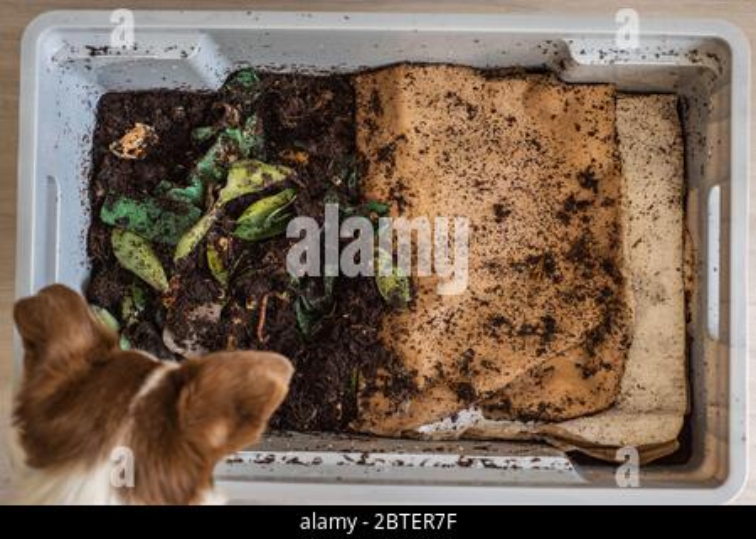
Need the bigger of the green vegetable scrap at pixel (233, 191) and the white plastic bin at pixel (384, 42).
the white plastic bin
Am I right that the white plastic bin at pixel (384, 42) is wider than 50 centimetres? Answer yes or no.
no
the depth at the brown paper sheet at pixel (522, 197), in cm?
106.3 centimetres
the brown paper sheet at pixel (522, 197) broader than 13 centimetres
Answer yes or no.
yes
